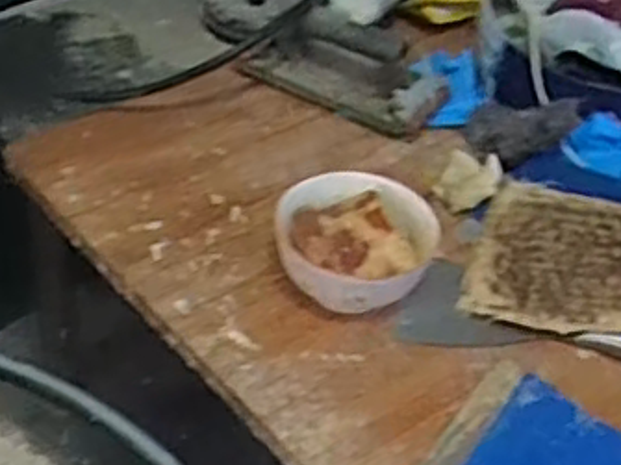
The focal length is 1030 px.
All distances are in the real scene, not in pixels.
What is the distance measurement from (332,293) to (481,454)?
0.152 m

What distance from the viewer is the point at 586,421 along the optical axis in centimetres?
70.2

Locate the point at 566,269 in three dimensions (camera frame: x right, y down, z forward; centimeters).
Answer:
(20.1, 3.0, 81.9)

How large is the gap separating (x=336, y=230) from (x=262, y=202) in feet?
0.338

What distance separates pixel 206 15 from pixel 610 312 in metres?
0.563

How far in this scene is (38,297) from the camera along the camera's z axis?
1.265 m

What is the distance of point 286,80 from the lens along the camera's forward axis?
996 mm

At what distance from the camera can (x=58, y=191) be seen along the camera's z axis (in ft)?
2.757

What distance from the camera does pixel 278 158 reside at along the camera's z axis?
3.017ft

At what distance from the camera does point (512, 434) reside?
0.697m

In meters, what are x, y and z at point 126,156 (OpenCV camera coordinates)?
(-0.155, -0.063, 0.877)

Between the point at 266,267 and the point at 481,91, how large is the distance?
322mm

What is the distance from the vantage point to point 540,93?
0.951m

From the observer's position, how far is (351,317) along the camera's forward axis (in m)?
0.772

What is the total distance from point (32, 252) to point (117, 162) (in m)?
0.417

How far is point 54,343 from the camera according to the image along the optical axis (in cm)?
128.3

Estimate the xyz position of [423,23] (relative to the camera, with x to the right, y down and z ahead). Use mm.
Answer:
(118, -217, 1113)

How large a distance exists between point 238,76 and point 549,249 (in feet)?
1.114
